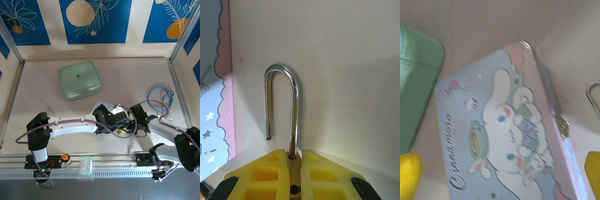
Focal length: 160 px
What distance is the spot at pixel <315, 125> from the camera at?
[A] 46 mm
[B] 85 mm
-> [B] 85 mm
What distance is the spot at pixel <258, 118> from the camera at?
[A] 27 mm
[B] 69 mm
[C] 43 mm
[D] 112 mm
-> [D] 112 mm
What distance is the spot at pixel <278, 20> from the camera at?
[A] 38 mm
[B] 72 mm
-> [B] 72 mm
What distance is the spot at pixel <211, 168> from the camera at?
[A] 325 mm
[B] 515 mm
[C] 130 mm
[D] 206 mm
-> [C] 130 mm
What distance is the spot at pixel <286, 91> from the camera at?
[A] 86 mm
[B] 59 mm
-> [A] 86 mm
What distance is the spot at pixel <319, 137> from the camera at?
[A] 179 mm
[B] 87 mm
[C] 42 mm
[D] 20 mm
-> [B] 87 mm
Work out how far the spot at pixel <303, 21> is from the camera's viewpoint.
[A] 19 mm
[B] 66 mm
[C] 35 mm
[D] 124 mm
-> [B] 66 mm
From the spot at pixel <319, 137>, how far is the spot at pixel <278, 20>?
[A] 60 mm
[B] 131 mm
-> [A] 60 mm
